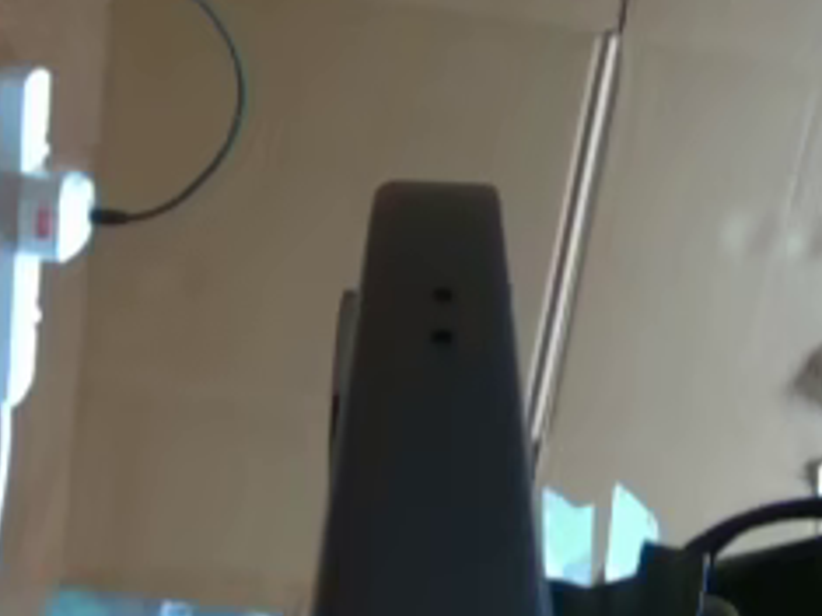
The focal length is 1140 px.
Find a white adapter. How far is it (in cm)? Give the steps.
Pixel: (33, 218)
Opposite edges: (29, 387), (41, 69)
Size in the image = √((41 − 29)² + (387 − 69)²) = 318 px
True size ≈ 20.3 cm
Depth = focal length × true size / size in the image = 1140 × 20.3 / 318 = 72.8 cm
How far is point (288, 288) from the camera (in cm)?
106.5
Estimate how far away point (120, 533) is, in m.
1.123
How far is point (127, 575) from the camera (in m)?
1.134
